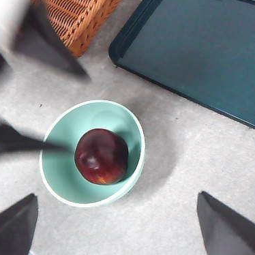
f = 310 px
Is the plum @ 102,156 on the gripper's line, within 4.3 cm? -> no
Calculate the tool-frame translation, excluding approach, that aligns the gripper with the tray @ 227,47. Answer in centimeters. Round it. -> right 14 and up 3
Compute the distance along the gripper's forward axis from the finger tips to the tray @ 227,47. Answer in centimeters. Round it. Number only. -> 29
Tell me the sideways offset of the bowl @ 56,171 relative to the end effector. Answer in centimeters. Round it. -> left 7
How far in the gripper's pointing direction does the plum @ 102,156 lie beyond the fingertips in centimeters? Round it. Number only. -> 17
Going 10 cm along the direction the fingers point: short of the bowl @ 56,171 still? -> yes
